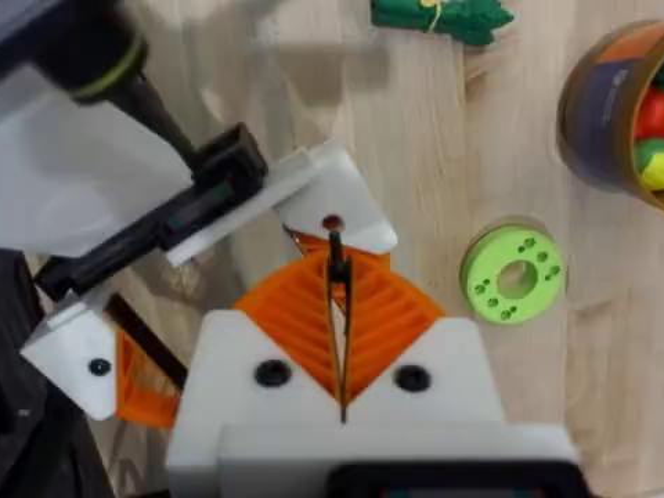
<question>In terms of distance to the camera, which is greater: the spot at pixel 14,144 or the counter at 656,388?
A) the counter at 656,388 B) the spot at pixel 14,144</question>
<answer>A</answer>
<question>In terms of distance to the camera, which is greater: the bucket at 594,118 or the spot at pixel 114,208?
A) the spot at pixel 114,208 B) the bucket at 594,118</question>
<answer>B</answer>
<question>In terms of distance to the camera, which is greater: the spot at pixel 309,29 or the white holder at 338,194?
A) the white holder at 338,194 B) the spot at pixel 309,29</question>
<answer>B</answer>
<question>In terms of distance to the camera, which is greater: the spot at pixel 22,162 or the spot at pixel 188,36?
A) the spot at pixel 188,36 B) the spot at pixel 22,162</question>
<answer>A</answer>
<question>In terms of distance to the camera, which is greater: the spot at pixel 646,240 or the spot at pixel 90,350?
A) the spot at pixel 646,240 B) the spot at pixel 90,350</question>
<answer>A</answer>
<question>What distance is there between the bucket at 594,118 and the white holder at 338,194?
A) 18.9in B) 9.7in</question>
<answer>B</answer>
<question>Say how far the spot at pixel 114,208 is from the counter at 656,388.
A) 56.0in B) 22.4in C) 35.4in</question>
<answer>B</answer>
